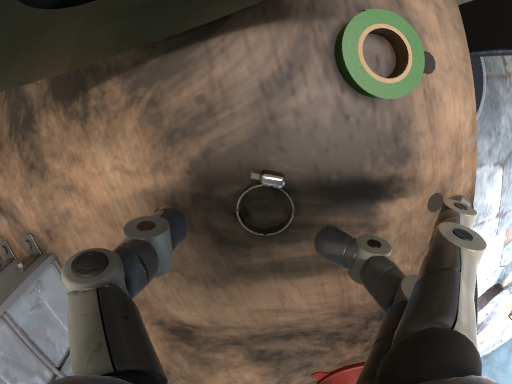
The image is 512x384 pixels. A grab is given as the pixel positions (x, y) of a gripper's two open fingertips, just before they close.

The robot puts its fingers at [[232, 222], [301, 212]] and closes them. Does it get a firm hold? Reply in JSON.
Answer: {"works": true}

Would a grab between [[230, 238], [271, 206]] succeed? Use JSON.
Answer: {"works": true}

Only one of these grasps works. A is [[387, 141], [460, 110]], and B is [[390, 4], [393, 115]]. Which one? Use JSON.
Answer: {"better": "B", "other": "misses"}

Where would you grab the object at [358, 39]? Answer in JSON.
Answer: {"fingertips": [[352, 0], [395, 111]]}

